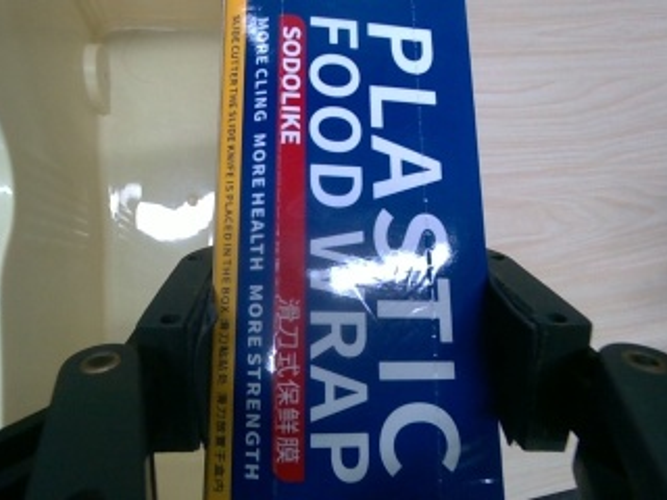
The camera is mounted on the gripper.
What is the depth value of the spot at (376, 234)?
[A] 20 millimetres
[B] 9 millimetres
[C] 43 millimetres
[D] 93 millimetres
[D]
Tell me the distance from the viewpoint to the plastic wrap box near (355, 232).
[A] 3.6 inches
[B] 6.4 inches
[A]
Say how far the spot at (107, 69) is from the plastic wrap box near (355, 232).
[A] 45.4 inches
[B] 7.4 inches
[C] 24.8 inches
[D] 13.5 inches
[D]
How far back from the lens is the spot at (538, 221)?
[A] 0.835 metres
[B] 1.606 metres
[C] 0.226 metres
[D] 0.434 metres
[D]
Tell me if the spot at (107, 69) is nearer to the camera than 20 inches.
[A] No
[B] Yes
[B]
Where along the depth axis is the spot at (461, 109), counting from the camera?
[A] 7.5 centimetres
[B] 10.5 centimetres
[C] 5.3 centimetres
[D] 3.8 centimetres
[B]
